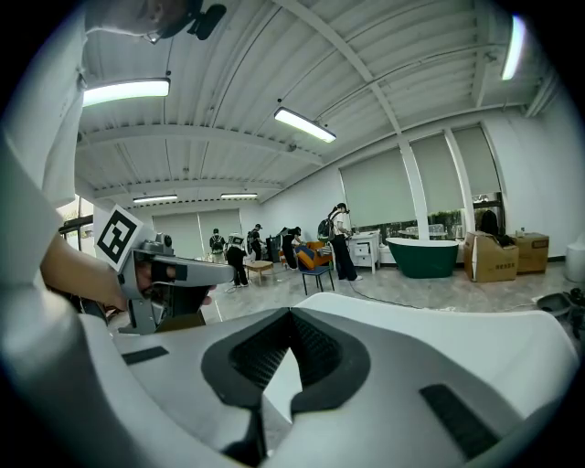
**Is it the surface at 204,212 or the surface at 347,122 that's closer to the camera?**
surface at 347,122

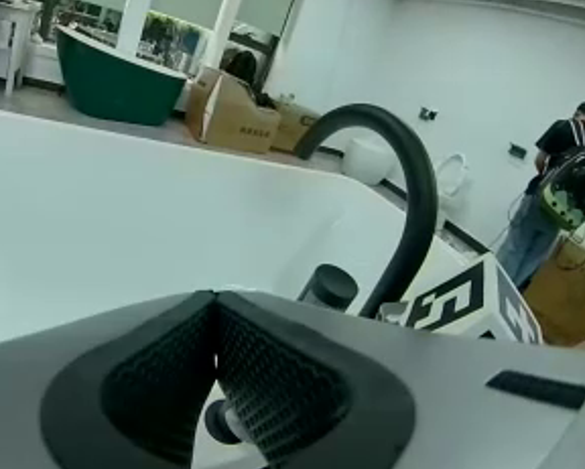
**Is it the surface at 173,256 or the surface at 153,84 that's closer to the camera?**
surface at 173,256

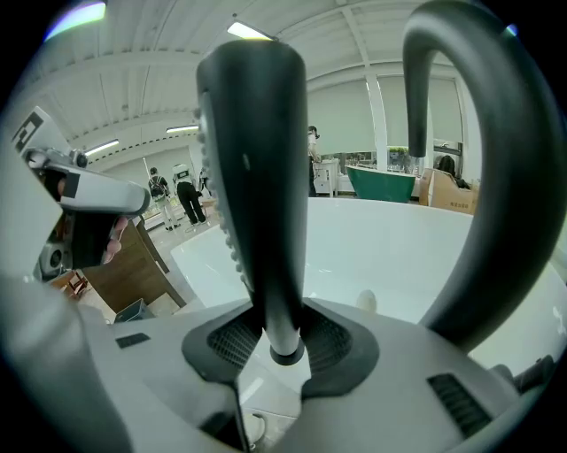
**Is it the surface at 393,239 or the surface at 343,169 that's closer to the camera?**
surface at 393,239

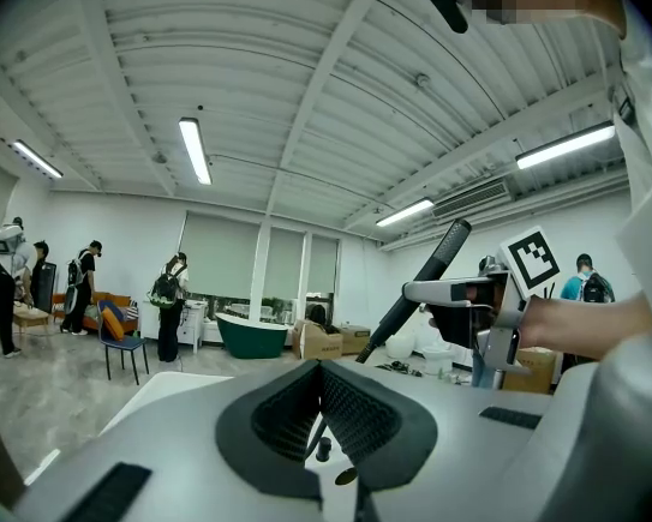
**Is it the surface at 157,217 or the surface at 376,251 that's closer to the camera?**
surface at 157,217

